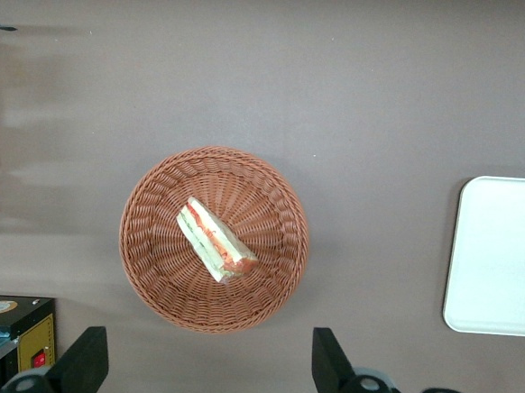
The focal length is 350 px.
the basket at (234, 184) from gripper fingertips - 42 centimetres
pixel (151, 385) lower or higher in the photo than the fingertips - lower
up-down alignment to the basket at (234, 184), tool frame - up 4 centimetres
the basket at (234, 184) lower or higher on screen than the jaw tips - higher
